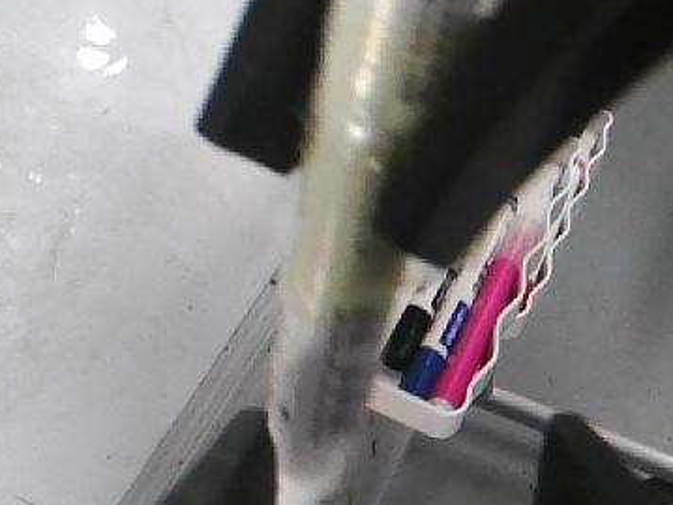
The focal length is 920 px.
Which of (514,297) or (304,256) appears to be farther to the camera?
(514,297)

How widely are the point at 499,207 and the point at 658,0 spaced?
0.030 meters

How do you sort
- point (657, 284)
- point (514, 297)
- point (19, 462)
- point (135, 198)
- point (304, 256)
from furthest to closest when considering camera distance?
point (657, 284) → point (514, 297) → point (135, 198) → point (19, 462) → point (304, 256)

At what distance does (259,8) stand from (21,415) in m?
0.155

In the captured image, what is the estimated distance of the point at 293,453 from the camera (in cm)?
13.7

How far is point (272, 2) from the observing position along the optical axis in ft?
0.364

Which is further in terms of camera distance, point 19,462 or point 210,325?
point 210,325

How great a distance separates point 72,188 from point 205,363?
0.061 m

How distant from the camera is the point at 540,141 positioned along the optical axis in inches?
4.24

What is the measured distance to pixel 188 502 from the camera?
0.090 m

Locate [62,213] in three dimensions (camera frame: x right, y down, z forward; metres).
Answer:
(-0.071, -0.010, 0.248)

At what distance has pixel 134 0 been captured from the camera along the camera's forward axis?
0.272 m

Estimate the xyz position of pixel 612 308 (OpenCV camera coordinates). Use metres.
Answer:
(0.408, 0.084, 1.347)

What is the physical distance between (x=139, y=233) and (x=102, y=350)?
0.110 feet

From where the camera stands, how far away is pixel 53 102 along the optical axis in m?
0.251

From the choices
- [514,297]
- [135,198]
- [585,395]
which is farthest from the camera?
[585,395]

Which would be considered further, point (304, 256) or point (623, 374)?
point (623, 374)

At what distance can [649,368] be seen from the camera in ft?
4.231

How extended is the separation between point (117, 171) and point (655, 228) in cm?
130.5

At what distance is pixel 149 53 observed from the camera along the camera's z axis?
0.272 meters

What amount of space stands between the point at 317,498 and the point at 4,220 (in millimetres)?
132

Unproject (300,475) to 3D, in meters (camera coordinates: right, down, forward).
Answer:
(-0.005, 0.033, 0.138)

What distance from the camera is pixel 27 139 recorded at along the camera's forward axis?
0.803ft
